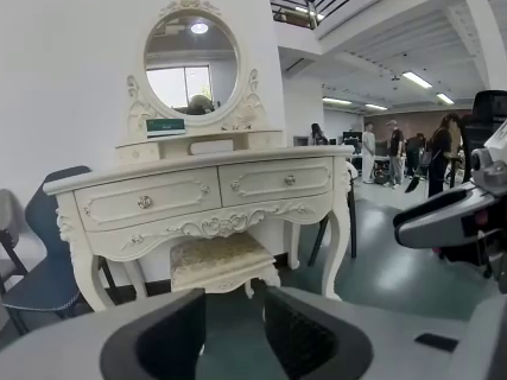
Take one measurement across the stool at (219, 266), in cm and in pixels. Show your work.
Physical size ≈ 33.3 cm
Edge pixels: (171, 268), (273, 264)
Size in pixels = √((273 - 171)² + (268 - 264)²) = 102 px
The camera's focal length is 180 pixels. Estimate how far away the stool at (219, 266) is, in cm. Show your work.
Distance = focal length · physical size / size in pixels = 180 · 33.3 / 102 = 58.8 cm
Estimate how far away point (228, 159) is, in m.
0.45
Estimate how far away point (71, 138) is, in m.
0.59
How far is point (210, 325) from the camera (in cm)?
71.4
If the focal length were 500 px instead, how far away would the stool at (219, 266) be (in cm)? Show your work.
Distance = focal length · physical size / size in pixels = 500 · 33.3 / 102 = 163.2 cm
